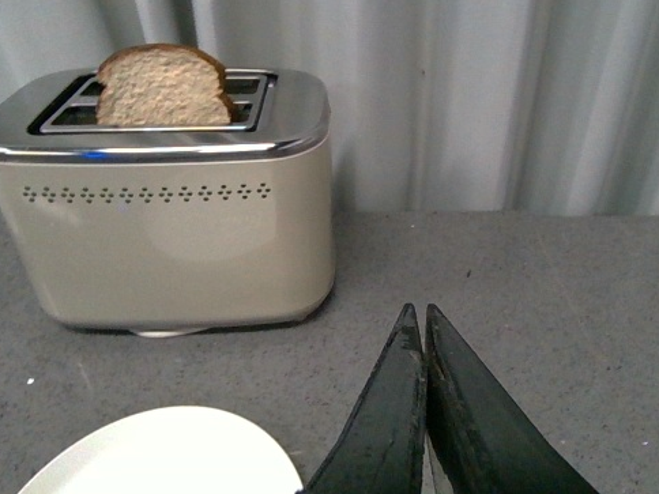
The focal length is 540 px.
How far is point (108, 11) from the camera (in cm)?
53.3
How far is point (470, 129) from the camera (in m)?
0.601
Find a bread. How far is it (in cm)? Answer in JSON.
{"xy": [159, 85], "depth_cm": 40.0}
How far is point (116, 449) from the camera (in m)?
0.361
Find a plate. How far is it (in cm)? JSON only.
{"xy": [184, 462], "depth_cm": 36.1}
